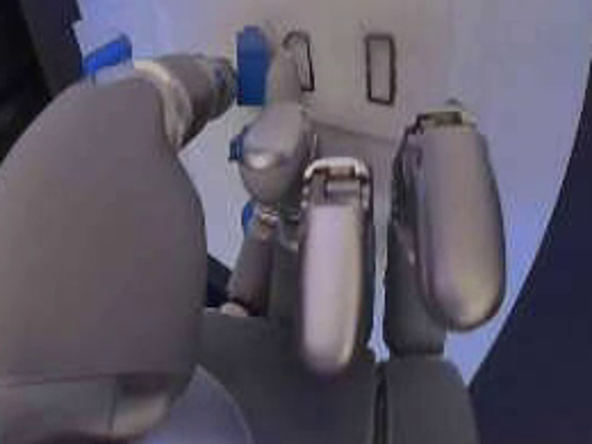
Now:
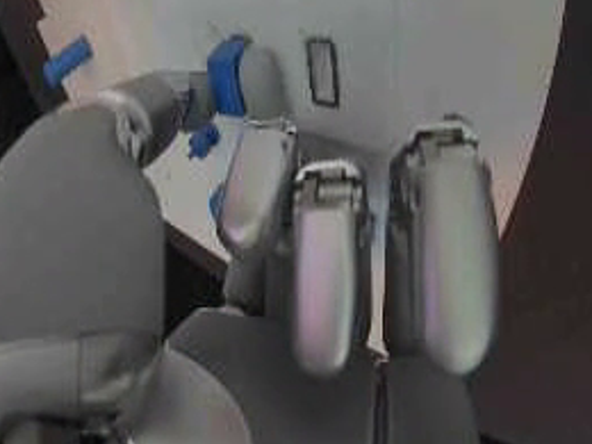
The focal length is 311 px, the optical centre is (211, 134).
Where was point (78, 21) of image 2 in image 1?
[119, 20]
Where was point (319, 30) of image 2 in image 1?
[380, 27]
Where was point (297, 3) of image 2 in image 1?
[357, 1]
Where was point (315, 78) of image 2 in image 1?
[372, 76]
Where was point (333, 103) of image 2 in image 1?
[388, 101]
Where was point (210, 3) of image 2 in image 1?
[268, 1]
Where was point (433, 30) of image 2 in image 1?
[483, 31]
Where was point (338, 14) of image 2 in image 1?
[397, 12]
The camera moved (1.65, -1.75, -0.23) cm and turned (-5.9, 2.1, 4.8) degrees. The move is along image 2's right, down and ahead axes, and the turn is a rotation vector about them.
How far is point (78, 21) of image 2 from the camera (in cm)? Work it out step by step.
Match in image 1: (119, 20)
Lens distortion: too large to triangulate
Depth by eye ~ 23.0 cm
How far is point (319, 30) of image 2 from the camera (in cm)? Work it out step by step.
Match in image 1: (380, 27)
Lens distortion: too large to triangulate
Depth by eye ~ 10.3 cm
